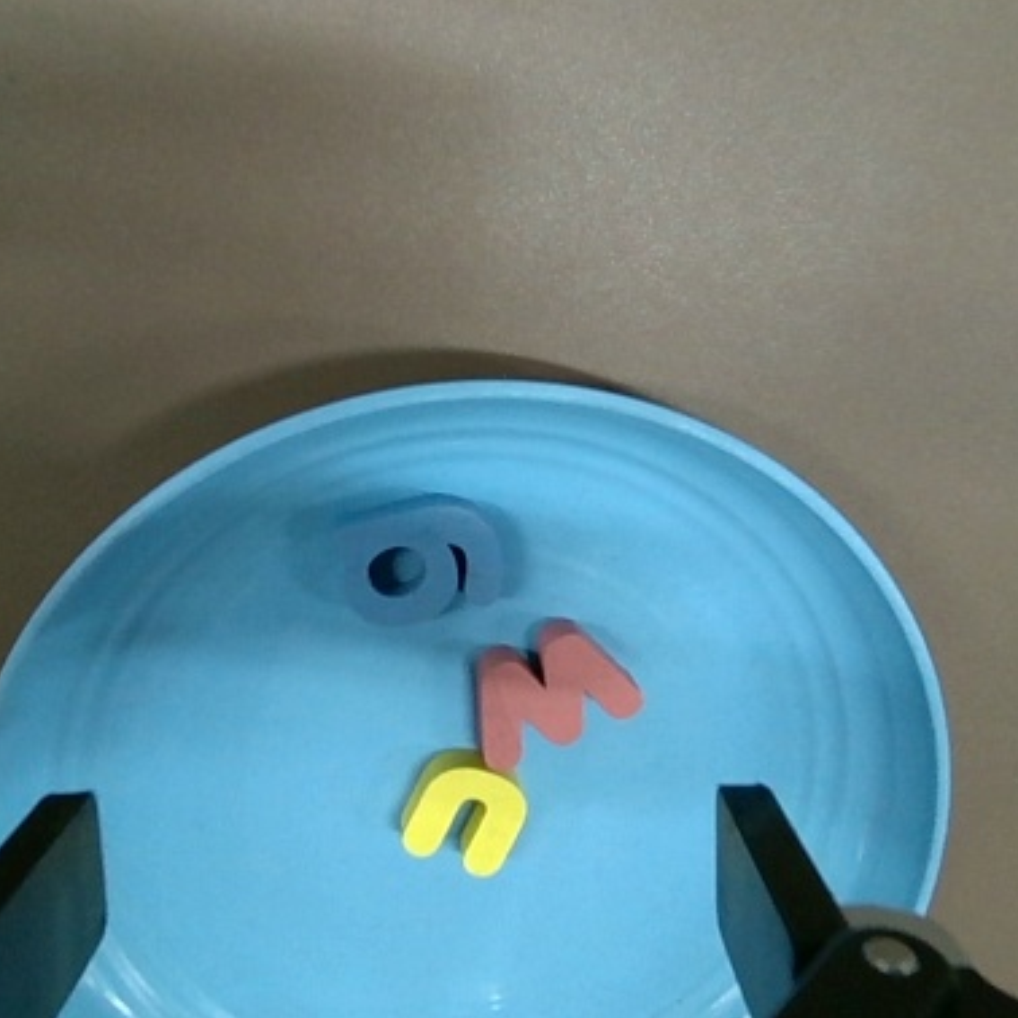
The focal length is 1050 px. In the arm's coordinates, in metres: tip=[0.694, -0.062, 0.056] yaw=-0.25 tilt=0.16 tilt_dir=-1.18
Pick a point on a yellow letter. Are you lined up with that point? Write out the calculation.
Yellow letter: at (453, 782)
Where the gripper would land: (399, 648)
Error right in the picture ~ 0.011 m
Error up in the picture ~ -0.029 m
Picture right, in the arm's axes = (cos(yaw), sin(yaw)) = (cos(-0.25), sin(-0.25)) = (0.969, -0.247)
Picture up, in the arm's axes = (-sin(yaw), cos(yaw)) = (0.247, 0.969)
Move = error right * picture right + error up * picture up = 0.011 * (0.969, -0.247) + (-0.029) * (0.247, 0.969) = (0.003, -0.031) m
Target = tip + move = (0.694, -0.062) + (0.003, -0.031) = (0.697, -0.093) m
Distance to move = sqrt(0.003**2 + (-0.031)**2) = 0.031 m
Lined up (within 0.02 m)? 0.031 >= 0.02, so no
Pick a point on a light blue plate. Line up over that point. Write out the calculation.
Light blue plate: at (195, 680)
Where the gripper would land: (399, 648)
Error right in the picture ~ -0.041 m
Error up in the picture ~ -0.004 m
Picture right, in the arm's axes = (cos(yaw), sin(yaw)) = (cos(-0.25), sin(-0.25)) = (0.969, -0.247)
Picture up, in the arm's axes = (-sin(yaw), cos(yaw)) = (0.247, 0.969)
Move = error right * picture right + error up * picture up = -0.041 * (0.969, -0.247) + (-0.004) * (0.247, 0.969) = (-0.041, 0.006) m
Target = tip + move = (0.694, -0.062) + (-0.041, 0.006) = (0.653, -0.056) m
Distance to move = sqrt((-0.041)**2 + 0.006**2) = 0.041 m
Lined up already (within 0.02 m)? 0.041 >= 0.02, so no
